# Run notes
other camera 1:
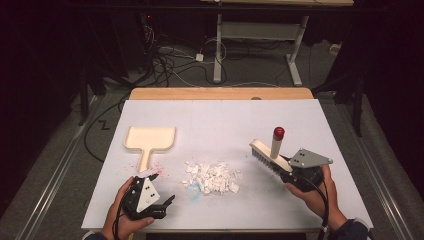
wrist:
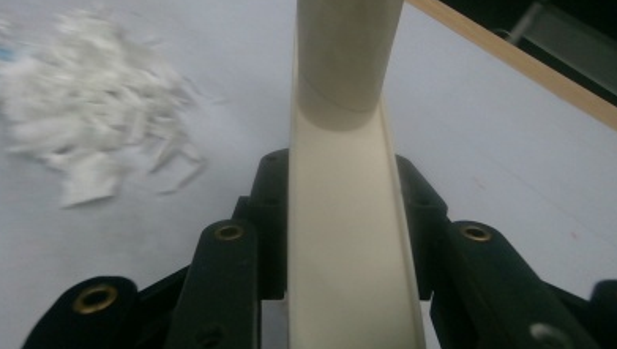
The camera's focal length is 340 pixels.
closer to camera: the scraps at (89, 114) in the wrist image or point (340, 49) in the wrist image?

point (340, 49) in the wrist image

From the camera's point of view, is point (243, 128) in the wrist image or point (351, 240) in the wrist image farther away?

point (243, 128) in the wrist image

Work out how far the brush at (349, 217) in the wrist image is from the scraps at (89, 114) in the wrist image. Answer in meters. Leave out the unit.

0.202

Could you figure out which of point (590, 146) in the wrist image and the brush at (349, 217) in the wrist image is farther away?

point (590, 146) in the wrist image

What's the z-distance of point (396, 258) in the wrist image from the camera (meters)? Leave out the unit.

0.074

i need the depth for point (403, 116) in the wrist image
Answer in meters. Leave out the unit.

0.278

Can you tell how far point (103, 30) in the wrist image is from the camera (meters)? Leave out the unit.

0.257

